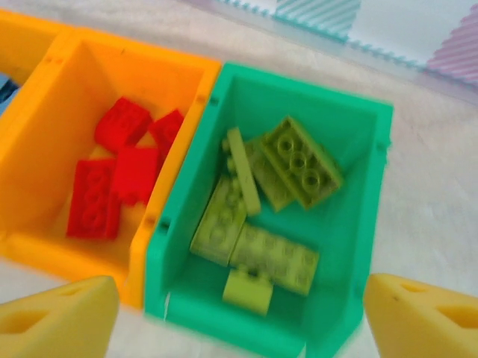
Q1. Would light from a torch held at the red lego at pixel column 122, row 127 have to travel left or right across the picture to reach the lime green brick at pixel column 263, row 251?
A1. right

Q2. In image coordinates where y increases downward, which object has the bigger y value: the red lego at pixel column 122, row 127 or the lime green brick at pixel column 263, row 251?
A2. the lime green brick

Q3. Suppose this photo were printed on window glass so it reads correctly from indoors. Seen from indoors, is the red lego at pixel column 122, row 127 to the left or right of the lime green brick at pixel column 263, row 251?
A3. left

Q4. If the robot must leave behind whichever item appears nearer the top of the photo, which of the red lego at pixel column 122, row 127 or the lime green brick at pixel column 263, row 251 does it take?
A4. the lime green brick

